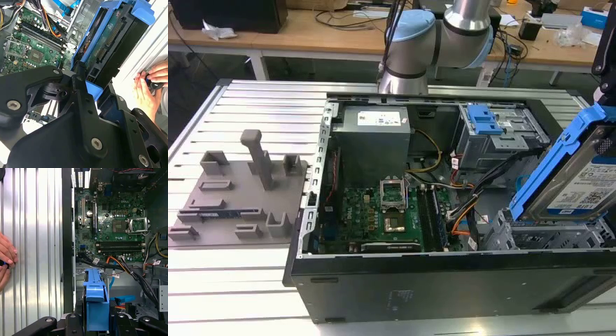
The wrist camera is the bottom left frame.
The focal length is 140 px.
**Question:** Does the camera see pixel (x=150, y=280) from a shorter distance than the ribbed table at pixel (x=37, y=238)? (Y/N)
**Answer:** Y.

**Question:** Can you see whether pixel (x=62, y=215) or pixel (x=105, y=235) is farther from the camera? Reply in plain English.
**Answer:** Pixel (x=105, y=235), it's more distant.

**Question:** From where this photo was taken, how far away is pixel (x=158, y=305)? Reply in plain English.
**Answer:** I'd say 33.1 cm.

